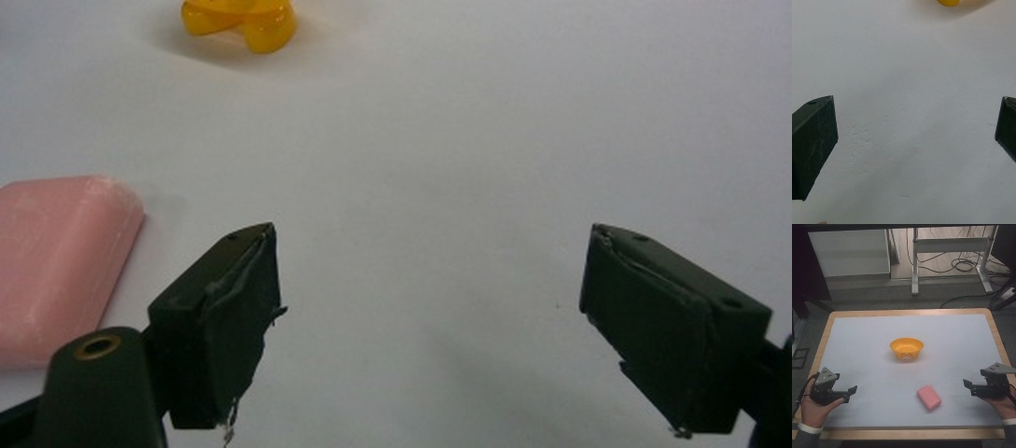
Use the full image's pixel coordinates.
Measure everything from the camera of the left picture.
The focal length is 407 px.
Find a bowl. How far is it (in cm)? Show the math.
Position in the image: (241, 23)
Endpoints: (185, 26), (296, 26)
Span in the image = 296 - 185 = 111 px
Real span ≈ 8.0 cm
Depth = focal length × real span / span in the image = 407 × 8.0 / 111 = 29.3 cm
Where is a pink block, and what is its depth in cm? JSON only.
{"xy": [57, 261], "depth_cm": 14.6}
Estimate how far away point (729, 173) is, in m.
0.19
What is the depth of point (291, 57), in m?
0.26
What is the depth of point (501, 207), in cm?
18.3
